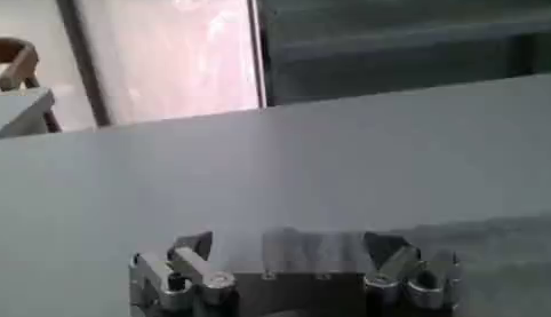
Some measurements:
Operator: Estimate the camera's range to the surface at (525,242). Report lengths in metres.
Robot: 0.241m.
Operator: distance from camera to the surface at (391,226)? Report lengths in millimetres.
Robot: 262mm.
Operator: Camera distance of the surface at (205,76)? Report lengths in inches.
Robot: 60.0in.
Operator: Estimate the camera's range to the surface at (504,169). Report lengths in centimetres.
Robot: 30.6cm.
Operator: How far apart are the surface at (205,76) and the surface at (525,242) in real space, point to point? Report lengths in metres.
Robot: 1.412m.
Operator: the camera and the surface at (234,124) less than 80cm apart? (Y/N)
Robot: Y.
